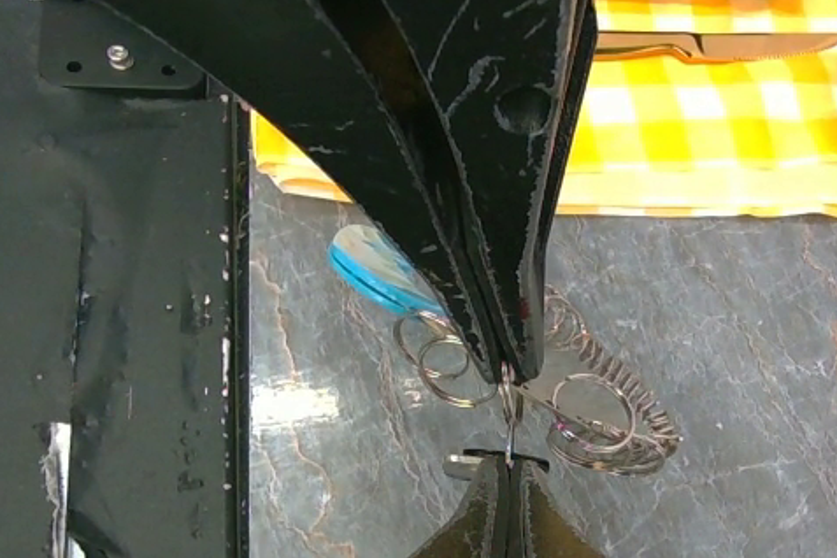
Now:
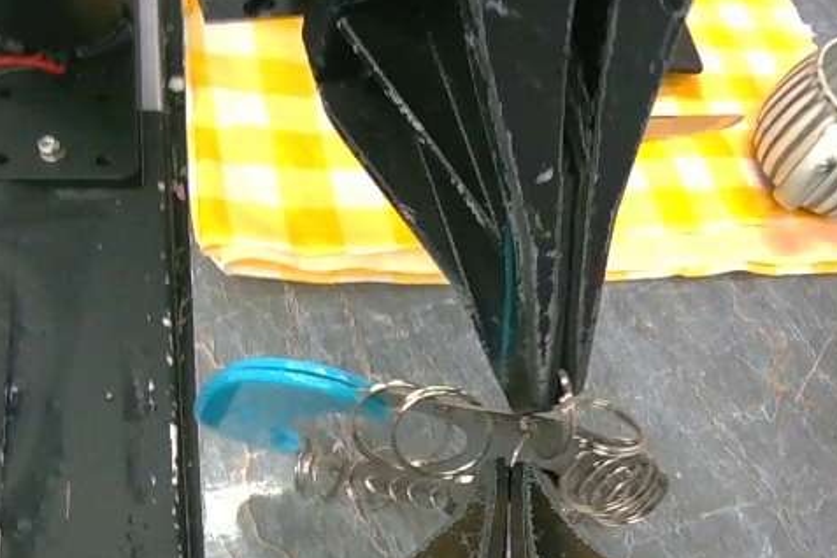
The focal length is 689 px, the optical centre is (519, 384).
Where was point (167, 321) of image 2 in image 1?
[225, 237]
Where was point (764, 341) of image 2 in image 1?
[832, 291]
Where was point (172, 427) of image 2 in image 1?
[225, 341]
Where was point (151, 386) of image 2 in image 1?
[207, 300]
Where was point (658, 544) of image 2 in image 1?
[689, 493]
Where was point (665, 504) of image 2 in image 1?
[701, 454]
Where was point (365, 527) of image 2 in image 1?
[399, 450]
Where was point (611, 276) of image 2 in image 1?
[673, 212]
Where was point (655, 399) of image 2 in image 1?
[705, 345]
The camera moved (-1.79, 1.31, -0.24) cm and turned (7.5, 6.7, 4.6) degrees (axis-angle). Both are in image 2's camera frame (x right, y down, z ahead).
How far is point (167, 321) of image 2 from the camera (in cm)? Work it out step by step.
Match in image 1: (225, 237)
Lens distortion: small
With the camera's turn undone = (225, 237) rotated by (-7.5, -6.7, -4.6) degrees = (123, 351)
Parallax in x = 123 - 167 = -44 px
Pixels from centre = 123 - 519 = -396 px
Depth = (focal length * move right - pixels from centre * move ahead) / parallax = (689 * (-1.79) - (-396) * (-0.24)) / (-44) = (-1233.31 - 95.04) / (-44) = -1328.35 / (-44) = 30.2 cm
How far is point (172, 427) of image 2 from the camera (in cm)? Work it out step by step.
Match in image 1: (225, 341)
Lens distortion: small
With the camera's turn undone = (225, 341) rotated by (-7.5, -6.7, -4.6) degrees = (124, 460)
Parallax in x = 124 - 172 = -48 px
Pixels from centre = 124 - 519 = -395 px
Depth = (focal length * move right - pixels from centre * move ahead) / parallax = (689 * (-1.79) - (-395) * (-0.24)) / (-48) = (-1233.31 - 94.8) / (-48) = -1328.11 / (-48) = 27.7 cm
